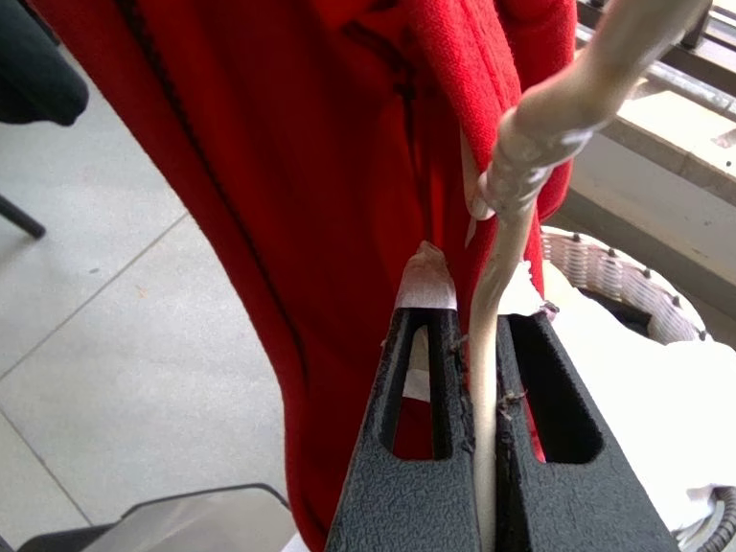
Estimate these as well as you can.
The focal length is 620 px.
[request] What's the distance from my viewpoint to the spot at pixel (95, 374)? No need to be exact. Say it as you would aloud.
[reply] One hundred six centimetres.
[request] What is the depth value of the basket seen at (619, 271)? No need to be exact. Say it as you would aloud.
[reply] Sixty-two centimetres.
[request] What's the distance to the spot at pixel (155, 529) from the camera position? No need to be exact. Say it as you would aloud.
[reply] Sixty-seven centimetres.
